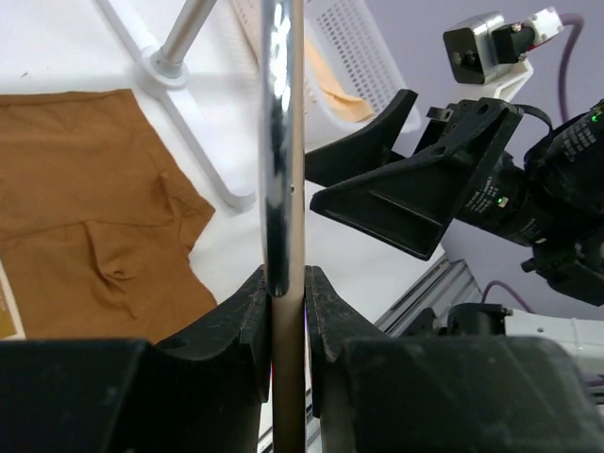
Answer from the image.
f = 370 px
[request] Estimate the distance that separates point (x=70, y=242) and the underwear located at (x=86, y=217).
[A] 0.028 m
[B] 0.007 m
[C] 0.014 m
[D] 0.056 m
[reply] [A]
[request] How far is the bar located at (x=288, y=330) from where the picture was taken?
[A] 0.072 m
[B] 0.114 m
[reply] [B]
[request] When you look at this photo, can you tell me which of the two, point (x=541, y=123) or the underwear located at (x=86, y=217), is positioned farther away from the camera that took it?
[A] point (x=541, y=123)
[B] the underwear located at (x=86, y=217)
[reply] [A]
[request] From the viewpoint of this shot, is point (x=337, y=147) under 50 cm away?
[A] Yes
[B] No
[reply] [A]
